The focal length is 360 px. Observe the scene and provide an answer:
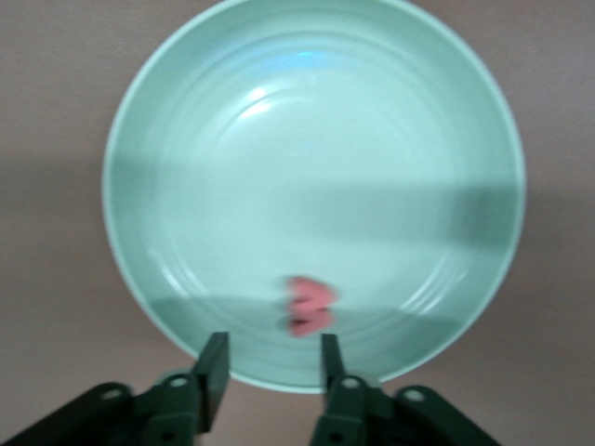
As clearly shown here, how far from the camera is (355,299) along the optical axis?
201 mm

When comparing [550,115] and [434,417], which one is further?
[550,115]

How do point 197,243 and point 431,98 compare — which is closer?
point 431,98

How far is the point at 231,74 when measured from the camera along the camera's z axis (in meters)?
0.171

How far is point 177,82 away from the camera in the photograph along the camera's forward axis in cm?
16.7

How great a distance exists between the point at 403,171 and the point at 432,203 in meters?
0.022

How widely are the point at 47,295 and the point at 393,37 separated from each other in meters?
0.240

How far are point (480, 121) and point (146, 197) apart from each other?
165mm

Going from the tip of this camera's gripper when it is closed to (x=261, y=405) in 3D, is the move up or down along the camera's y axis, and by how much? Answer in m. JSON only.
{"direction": "down", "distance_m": 0.057}

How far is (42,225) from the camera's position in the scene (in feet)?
0.676

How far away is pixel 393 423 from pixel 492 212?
0.373 ft

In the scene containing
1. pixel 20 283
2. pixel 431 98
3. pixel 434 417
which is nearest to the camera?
pixel 434 417

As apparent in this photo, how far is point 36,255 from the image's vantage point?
8.33 inches

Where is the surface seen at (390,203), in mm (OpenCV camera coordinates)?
(47, -11, 187)

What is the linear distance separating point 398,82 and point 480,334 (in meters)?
0.150

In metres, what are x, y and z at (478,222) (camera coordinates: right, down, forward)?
(0.088, -0.001, 0.177)

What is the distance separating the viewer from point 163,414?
99 mm

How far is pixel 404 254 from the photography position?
0.632 feet

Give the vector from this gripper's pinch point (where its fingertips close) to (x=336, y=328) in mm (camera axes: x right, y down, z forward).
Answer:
(31, 0, 41)

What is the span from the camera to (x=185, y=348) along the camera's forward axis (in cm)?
19.4

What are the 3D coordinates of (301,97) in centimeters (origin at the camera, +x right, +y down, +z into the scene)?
(0.1, -6.2, 17.5)

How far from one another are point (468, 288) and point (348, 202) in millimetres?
75

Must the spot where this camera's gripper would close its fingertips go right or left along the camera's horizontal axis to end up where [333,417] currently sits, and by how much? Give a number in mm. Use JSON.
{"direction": "right", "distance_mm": 20}

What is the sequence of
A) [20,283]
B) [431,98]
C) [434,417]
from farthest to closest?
[20,283], [431,98], [434,417]

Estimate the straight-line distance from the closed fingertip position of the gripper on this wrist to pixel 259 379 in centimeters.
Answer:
4.6

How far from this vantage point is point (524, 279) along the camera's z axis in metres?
0.200

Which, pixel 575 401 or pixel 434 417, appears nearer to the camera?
pixel 434 417
